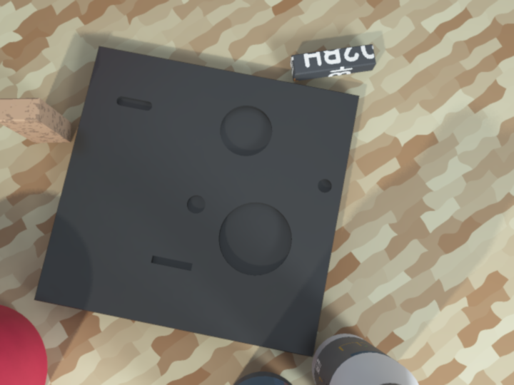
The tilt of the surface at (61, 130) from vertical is 0°.
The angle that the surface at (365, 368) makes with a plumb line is 19°.
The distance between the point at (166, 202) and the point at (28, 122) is 0.093 metres.
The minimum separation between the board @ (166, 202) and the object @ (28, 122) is 0.006 metres.
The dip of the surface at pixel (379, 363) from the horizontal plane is 71°.
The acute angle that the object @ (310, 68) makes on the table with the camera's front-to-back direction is 81°.
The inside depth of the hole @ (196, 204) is 0.004 metres.
